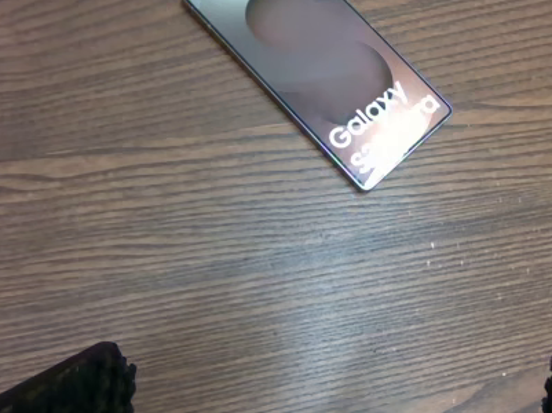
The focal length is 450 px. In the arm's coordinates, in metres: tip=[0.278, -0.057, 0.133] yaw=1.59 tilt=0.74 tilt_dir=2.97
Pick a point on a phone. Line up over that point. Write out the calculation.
Phone: at (320, 59)
Going straight down, the gripper lands at: (293, 345)
Error right in the image ≈ 0.009 m
Error up in the image ≈ 0.163 m
Image right, in the arm's axes = (cos(yaw), sin(yaw)) = (cos(1.59), sin(1.59)) = (-0.019, 1.000)
Image up, in the arm's axes = (-sin(yaw), cos(yaw)) = (-1.000, -0.019)
Move = error right × image right + error up × image up = 0.009 × (-0.019, 1.000) + 0.163 × (-1.000, -0.019) = (-0.163, 0.006) m
Target = tip + move = (0.278, -0.057) + (-0.163, 0.006) = (0.115, -0.051) m
Length of the move = √((-0.163)² + 0.006²) = 0.163 m
Lined up already (within 0.02 m)? 0.163 ≥ 0.02, so no
